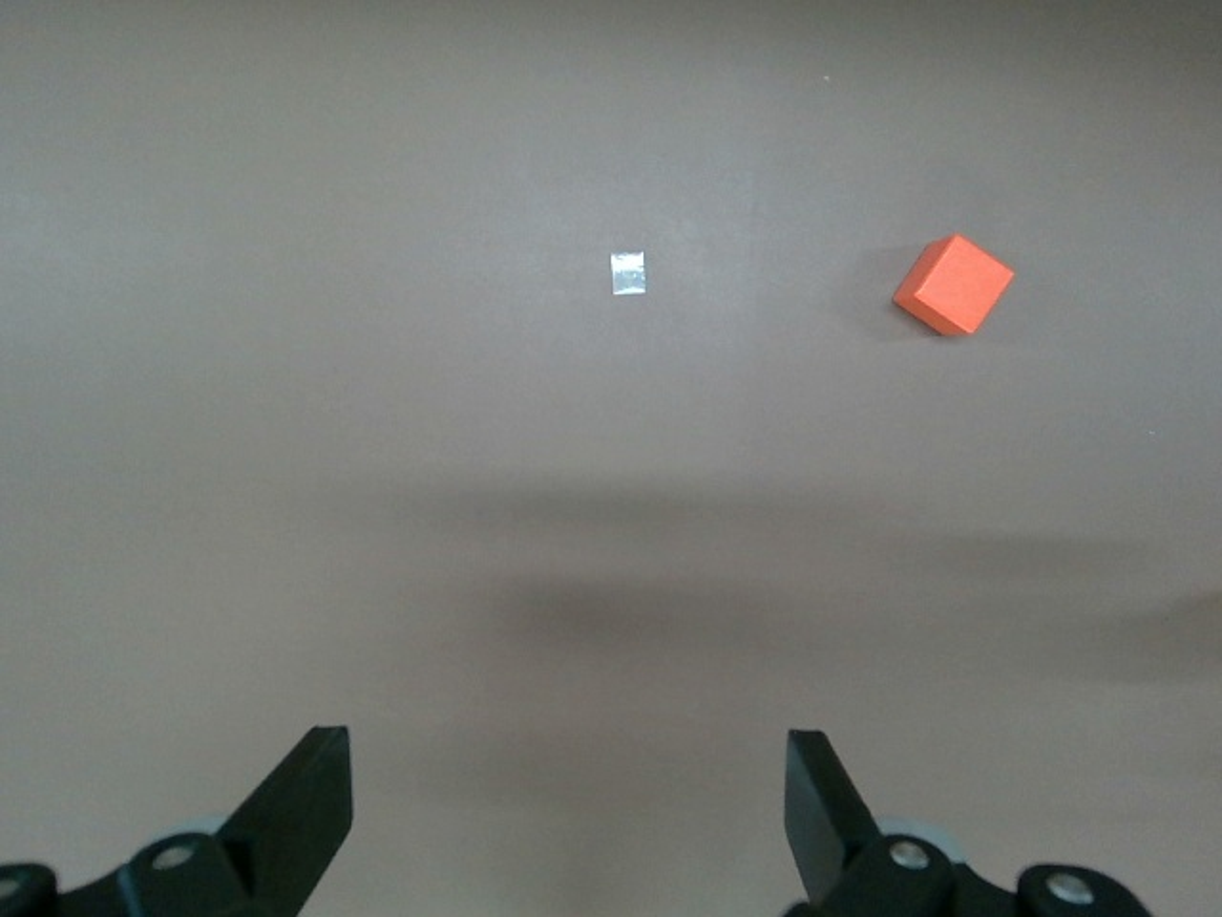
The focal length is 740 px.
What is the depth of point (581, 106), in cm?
53.2
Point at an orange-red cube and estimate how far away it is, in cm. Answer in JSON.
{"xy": [957, 281], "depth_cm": 49.5}
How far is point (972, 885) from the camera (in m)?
0.103
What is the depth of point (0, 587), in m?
0.610
